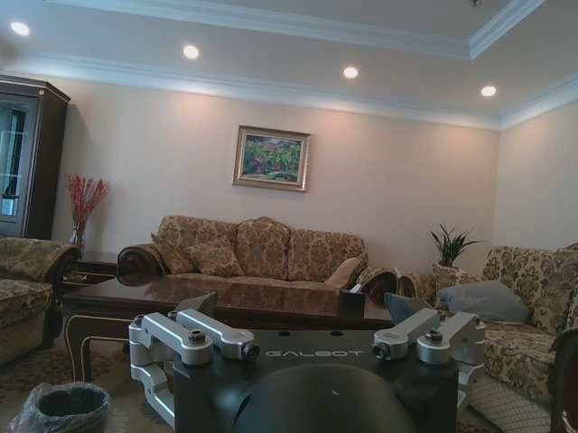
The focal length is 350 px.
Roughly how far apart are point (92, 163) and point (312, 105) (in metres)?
2.276

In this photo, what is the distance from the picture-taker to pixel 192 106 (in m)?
3.570

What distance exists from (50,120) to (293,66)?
89.89 inches

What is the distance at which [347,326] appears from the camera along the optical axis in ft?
4.983

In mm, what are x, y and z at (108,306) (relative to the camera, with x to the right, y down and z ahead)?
(-769, 383, 1534)

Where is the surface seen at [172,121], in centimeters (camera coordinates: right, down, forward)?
(-113.5, -98.5, 354.5)

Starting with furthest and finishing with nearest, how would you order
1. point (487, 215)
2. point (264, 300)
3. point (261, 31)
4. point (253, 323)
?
1. point (487, 215)
2. point (261, 31)
3. point (264, 300)
4. point (253, 323)

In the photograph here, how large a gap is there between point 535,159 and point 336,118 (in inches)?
76.06

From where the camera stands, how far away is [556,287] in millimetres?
2019

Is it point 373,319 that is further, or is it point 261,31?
point 261,31

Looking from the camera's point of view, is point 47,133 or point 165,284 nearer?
point 165,284

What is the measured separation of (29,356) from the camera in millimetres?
1967

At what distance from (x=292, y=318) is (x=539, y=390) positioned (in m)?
1.017

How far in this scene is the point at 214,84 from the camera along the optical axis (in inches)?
141.19

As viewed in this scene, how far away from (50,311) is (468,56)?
349.8cm

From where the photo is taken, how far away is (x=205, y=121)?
3.573 metres

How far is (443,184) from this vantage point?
3746 mm

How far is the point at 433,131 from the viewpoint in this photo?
377.0 centimetres

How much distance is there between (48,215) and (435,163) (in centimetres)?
391.0

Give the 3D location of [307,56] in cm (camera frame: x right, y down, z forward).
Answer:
(19.6, -140.9, 303.9)

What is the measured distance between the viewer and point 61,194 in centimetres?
342.1

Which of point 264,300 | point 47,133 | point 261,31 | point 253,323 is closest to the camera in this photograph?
point 253,323

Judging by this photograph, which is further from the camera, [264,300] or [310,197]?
[310,197]
